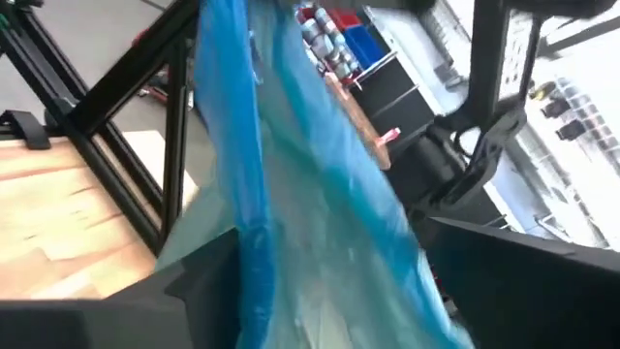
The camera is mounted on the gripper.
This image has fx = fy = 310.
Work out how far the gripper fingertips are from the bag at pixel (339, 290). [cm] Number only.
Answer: 2.1
